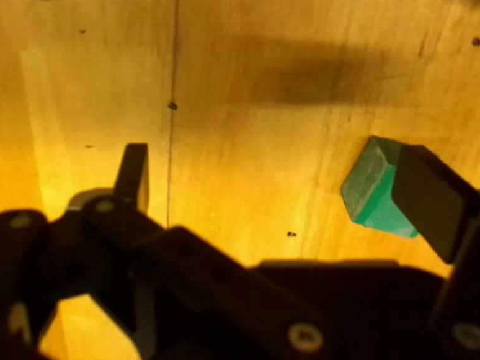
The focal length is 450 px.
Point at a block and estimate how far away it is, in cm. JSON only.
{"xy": [379, 205], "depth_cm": 24.1}
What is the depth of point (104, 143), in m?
0.271
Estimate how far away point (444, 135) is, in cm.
25.6
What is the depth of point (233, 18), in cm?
22.9
